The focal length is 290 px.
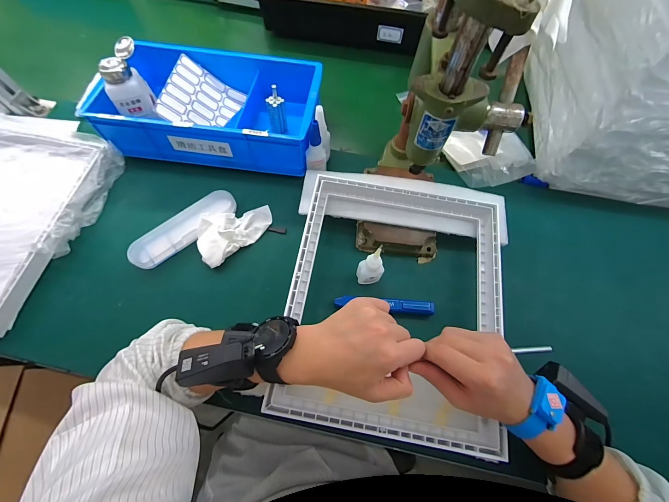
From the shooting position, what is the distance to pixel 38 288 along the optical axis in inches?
17.24

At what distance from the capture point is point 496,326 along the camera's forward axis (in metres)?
0.366

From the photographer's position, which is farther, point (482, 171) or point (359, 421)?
point (482, 171)

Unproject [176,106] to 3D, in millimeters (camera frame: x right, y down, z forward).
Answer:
(-263, -241, 483)

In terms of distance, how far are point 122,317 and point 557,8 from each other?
626 millimetres

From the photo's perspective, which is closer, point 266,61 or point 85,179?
point 85,179

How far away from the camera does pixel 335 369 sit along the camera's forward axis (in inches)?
10.90

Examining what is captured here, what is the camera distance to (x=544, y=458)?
0.999 ft

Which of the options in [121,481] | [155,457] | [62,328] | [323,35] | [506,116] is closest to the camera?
[121,481]

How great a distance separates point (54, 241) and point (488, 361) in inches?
23.13

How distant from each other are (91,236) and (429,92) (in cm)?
53.5

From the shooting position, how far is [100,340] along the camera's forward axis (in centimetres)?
41.5

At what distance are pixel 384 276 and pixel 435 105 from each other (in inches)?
10.12

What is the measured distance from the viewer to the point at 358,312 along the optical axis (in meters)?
0.290

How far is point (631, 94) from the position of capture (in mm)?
337

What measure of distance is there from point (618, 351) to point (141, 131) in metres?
0.812

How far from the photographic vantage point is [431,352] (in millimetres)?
289

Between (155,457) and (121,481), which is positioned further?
(155,457)

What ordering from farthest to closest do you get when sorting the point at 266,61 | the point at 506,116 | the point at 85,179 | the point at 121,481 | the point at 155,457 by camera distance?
1. the point at 266,61
2. the point at 85,179
3. the point at 506,116
4. the point at 155,457
5. the point at 121,481

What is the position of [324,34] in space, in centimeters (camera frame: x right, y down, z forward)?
(-2.2, -51.4, 68.7)

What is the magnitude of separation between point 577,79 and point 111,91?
2.230 feet

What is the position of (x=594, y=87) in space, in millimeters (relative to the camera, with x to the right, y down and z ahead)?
(348, -218, 386)

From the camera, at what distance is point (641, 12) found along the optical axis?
0.329 m
